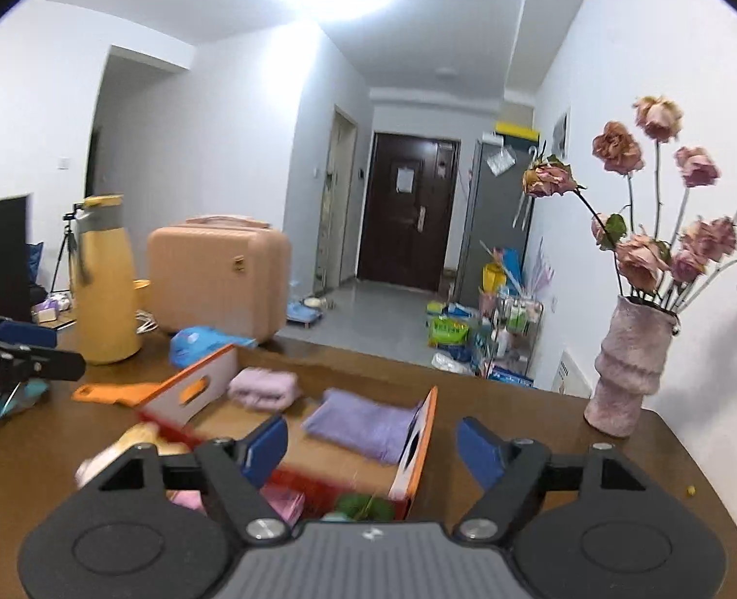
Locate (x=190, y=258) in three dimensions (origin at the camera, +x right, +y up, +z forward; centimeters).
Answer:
(-35.1, 8.8, 65.4)

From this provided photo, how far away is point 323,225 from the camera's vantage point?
3.859 m

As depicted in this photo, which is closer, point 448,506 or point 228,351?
point 448,506

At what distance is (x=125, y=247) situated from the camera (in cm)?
56.5

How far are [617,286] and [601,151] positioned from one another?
846 mm

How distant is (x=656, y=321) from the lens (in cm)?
44.1

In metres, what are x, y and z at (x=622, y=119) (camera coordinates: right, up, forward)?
(0.938, 0.711, 0.990)

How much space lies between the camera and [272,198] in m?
2.835

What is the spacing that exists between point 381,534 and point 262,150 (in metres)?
3.139

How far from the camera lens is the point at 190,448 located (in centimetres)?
32.9

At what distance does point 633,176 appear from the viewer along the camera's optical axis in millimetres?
926

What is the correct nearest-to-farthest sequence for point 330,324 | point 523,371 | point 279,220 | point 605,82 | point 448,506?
point 448,506 < point 605,82 < point 523,371 < point 279,220 < point 330,324

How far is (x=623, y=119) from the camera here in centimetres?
98.0

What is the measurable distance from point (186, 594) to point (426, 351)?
9.419 feet

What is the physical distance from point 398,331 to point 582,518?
3.206m

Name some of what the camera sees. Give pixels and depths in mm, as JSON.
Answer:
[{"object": "purple towel", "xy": [363, 424], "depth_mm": 450}]

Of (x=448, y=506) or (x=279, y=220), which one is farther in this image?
(x=279, y=220)

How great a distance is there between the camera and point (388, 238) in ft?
15.917
